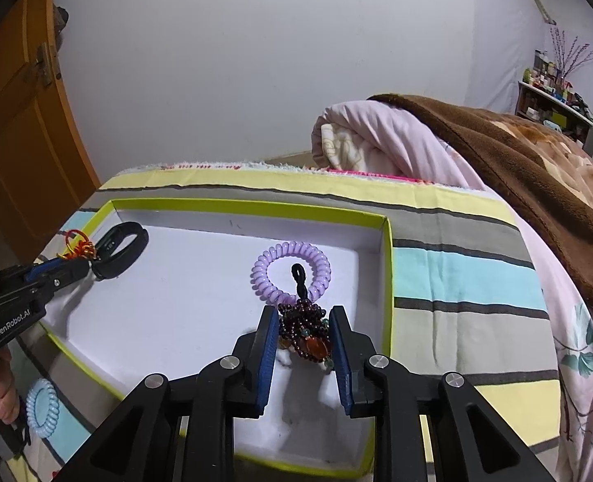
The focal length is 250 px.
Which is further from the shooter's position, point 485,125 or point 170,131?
point 170,131

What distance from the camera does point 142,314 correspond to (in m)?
0.15

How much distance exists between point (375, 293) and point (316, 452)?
102 millimetres

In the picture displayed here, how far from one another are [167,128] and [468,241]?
47.74 inches

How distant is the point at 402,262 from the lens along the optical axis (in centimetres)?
17.1

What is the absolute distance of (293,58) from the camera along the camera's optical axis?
2.945 feet

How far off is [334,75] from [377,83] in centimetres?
23.4

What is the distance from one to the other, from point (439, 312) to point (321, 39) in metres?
1.18

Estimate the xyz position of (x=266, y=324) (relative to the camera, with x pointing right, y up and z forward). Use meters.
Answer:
(-0.012, -0.034, 0.099)

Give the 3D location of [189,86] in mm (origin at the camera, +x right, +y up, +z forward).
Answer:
(-467, 674, 879)

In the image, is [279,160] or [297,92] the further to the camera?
[279,160]

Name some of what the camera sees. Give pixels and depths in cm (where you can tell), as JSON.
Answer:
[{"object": "lilac coil tie", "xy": [290, 270]}, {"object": "bead bracelet", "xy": [303, 332]}, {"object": "striped bedspread", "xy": [459, 274], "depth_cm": 15.5}, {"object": "green-rimmed tray", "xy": [387, 263], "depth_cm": 14.1}]

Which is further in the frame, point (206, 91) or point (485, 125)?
point (206, 91)

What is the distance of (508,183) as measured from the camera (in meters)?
0.30

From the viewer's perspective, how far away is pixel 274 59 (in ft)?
2.90

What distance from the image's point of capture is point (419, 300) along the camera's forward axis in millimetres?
148

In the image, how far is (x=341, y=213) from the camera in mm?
169

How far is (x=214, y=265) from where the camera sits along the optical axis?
7.20 inches
